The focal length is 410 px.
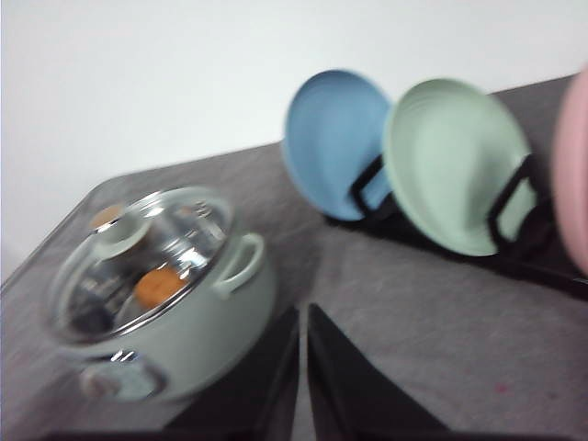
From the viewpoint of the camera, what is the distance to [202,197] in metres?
0.521

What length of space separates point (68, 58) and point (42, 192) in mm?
495

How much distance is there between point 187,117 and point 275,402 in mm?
908

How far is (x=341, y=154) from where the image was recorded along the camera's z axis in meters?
0.567

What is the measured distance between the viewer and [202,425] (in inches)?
2.66

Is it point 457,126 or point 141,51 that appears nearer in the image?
point 457,126

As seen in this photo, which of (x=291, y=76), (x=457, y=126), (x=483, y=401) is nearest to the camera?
(x=483, y=401)

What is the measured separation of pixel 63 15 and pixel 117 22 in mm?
116

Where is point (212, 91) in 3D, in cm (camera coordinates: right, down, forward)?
(-18.3, -26.2, 85.3)

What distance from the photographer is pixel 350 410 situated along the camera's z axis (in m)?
0.072

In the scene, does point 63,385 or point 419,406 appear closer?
point 419,406

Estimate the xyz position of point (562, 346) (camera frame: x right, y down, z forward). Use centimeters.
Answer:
(22.6, 11.0, 36.1)

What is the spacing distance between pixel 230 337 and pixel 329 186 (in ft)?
0.764

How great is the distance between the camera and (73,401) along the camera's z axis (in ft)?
1.739

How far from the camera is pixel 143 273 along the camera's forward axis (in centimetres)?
55.7

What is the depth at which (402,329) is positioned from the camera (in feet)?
1.420

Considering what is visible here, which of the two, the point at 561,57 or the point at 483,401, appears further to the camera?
the point at 561,57

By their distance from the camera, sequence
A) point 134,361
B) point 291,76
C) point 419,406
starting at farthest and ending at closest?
point 291,76
point 134,361
point 419,406

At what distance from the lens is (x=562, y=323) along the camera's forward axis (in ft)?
1.235

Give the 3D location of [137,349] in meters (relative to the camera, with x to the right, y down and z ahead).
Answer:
(-0.152, 0.121, 0.387)

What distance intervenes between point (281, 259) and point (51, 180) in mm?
900

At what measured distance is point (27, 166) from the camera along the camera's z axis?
3.771 ft

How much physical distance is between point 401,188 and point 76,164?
97.3 centimetres
